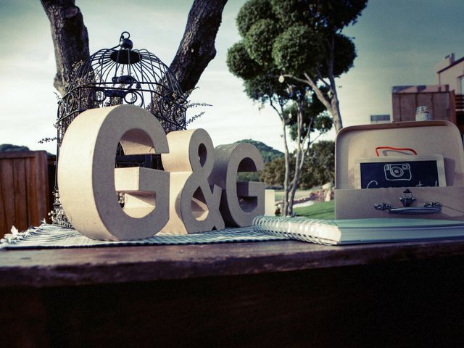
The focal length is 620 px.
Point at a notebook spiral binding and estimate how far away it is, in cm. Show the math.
Pixel: (291, 228)
Opposite edges: (253, 222), (328, 243)
Size in the image = sqrt((328 - 253)^2 + (243 - 222)^2) = 78 px
True size ≈ 10.0 cm
Depth = focal length * true size / size in the image = 620 * 10.0 / 78 = 79.5 cm
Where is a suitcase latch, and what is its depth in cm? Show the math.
Pixel: (408, 207)
Opposite edges: (374, 204), (441, 206)
Size in the image = sqrt((441 - 374)^2 + (206 - 204)^2) = 67 px
True size ≈ 10.2 cm
Depth = focal length * true size / size in the image = 620 * 10.2 / 67 = 94.4 cm
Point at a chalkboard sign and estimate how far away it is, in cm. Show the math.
Pixel: (400, 172)
Opposite edges: (356, 173), (444, 170)
Size in the image = sqrt((444 - 356)^2 + (173 - 170)^2) = 88 px
True size ≈ 14.5 cm
Depth = focal length * true size / size in the image = 620 * 14.5 / 88 = 102.2 cm
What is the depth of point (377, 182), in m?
1.01
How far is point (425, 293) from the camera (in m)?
0.83
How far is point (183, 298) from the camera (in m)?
0.73
